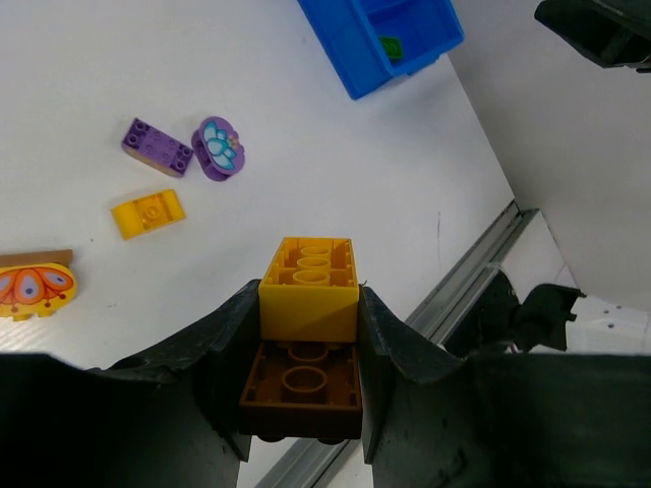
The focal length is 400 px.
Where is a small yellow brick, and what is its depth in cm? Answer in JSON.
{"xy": [150, 212], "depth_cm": 38.1}
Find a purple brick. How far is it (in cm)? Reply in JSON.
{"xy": [157, 147], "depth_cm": 38.8}
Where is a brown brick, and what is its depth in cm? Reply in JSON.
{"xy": [300, 391], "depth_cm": 10.9}
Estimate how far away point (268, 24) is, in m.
0.502
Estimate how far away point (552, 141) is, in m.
0.698
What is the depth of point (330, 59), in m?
0.549
